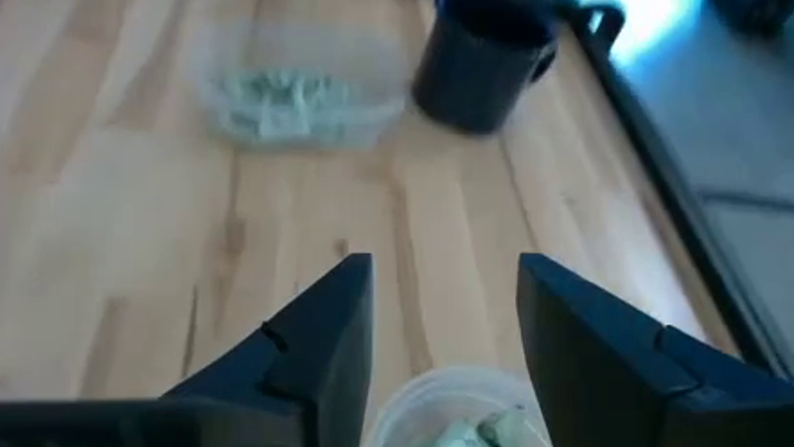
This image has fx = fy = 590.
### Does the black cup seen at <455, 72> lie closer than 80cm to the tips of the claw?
yes

